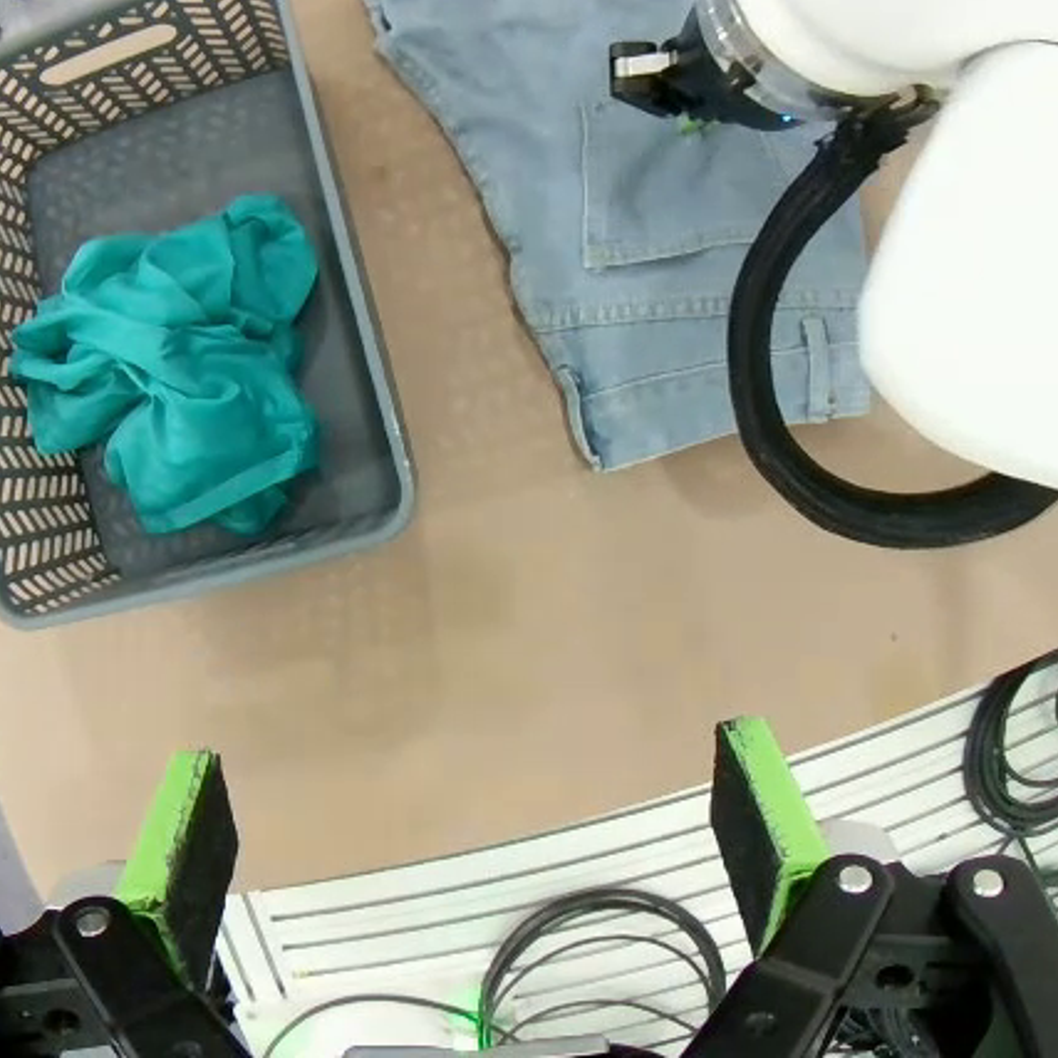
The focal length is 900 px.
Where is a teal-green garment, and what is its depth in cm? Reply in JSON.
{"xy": [164, 350], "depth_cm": 39.9}
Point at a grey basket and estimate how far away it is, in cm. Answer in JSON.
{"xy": [164, 105], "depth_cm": 52.0}
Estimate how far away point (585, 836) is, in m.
0.657
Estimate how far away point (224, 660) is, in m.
0.530
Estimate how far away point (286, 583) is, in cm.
52.6
